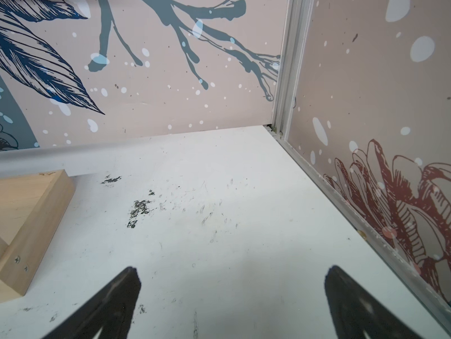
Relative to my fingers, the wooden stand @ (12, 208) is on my left.
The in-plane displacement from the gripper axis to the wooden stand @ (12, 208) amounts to 0.302m left and 0.075m down.
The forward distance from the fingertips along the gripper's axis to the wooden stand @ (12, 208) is 0.143m.
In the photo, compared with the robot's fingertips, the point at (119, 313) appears lower.
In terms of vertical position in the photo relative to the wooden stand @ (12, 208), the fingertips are further down.
